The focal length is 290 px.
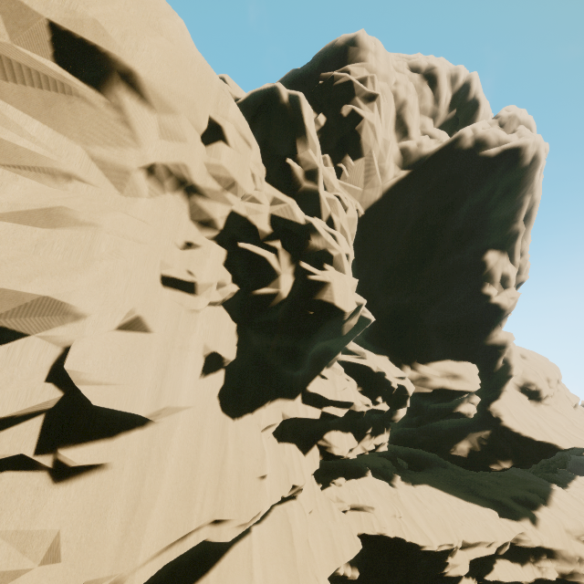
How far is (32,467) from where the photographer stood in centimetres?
523

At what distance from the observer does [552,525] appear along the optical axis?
22750 mm

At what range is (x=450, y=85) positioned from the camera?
85.0ft

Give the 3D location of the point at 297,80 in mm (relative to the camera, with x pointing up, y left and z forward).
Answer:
(15622, -439, 21594)

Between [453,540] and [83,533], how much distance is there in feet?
67.2

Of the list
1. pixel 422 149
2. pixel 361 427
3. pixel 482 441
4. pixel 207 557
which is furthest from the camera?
pixel 482 441

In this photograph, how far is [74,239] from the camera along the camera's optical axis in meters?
5.49

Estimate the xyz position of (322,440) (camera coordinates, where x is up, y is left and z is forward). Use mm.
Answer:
(-8030, -1655, 15812)

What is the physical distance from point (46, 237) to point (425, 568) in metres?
24.4

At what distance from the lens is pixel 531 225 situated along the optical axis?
28203 mm

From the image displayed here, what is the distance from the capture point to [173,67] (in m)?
6.73

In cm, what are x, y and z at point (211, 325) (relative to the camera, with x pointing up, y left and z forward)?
(-105, 254, 919)

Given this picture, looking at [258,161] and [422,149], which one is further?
[422,149]

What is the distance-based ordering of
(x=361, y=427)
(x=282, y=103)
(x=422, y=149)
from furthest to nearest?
(x=422, y=149)
(x=361, y=427)
(x=282, y=103)

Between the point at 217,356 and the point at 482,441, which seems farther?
the point at 482,441

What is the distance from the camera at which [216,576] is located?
8367 millimetres

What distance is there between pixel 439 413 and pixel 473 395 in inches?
147

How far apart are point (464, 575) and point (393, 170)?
90.3 feet

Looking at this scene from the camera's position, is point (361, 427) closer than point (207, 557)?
No

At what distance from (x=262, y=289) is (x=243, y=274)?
91 cm

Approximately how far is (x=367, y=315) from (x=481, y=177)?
676 inches

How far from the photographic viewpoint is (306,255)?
38.1ft

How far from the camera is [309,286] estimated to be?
11344 millimetres
